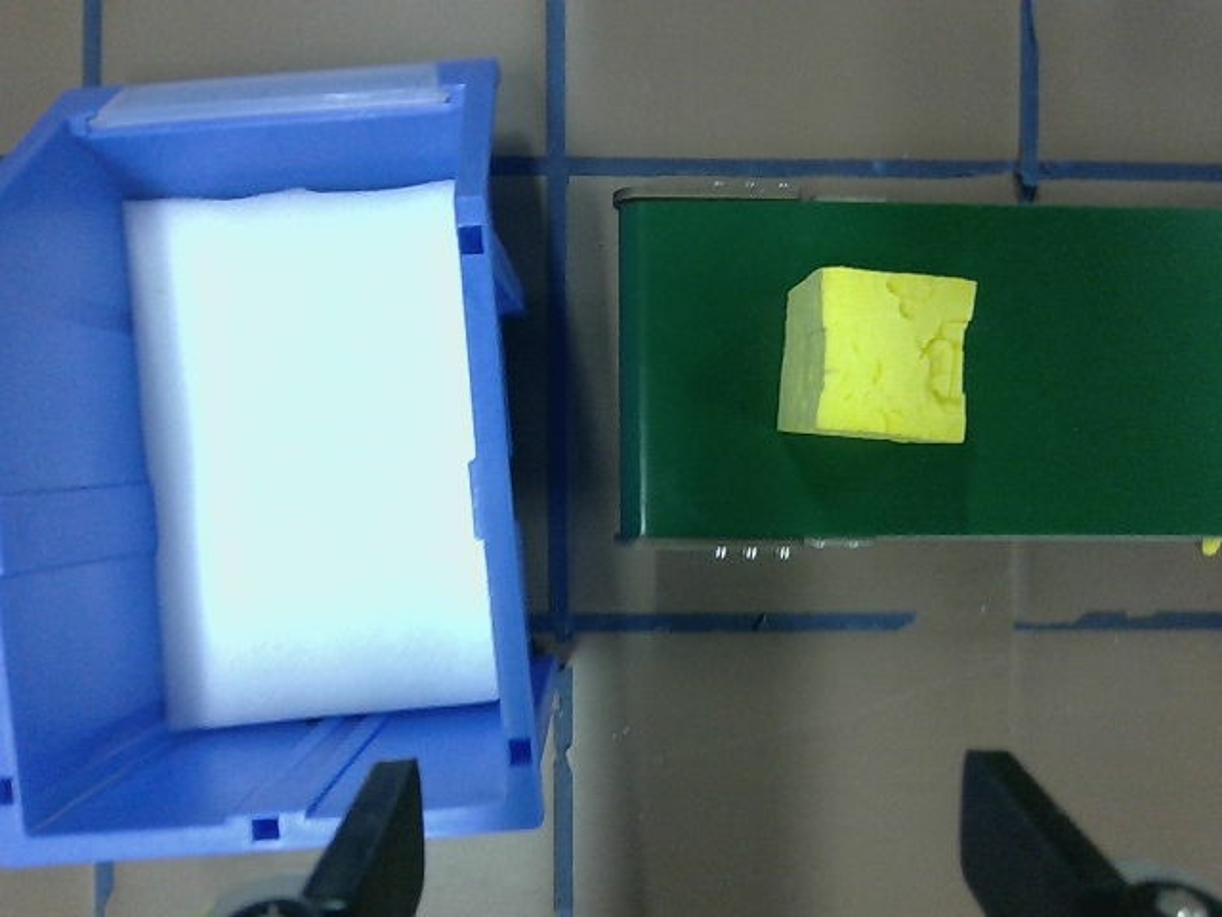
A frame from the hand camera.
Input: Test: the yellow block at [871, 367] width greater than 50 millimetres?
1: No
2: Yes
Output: 2: Yes
